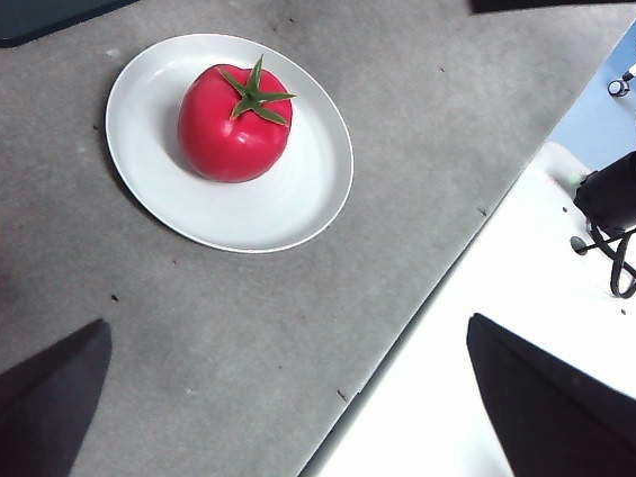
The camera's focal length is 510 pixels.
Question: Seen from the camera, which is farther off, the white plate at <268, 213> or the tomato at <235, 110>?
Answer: white plate

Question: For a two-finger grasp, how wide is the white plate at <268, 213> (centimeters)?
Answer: 18.6

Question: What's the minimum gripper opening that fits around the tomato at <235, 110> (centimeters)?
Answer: 7.4

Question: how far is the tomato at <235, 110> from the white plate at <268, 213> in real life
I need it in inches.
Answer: 3.3

